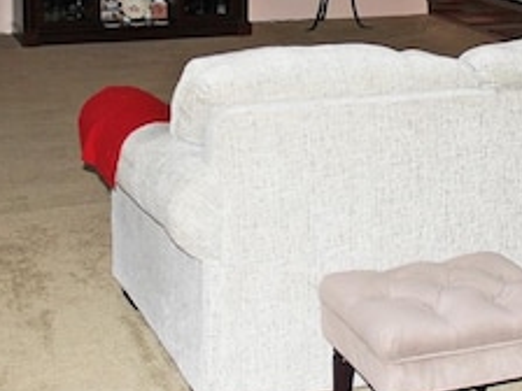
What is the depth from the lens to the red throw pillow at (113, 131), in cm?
371.7
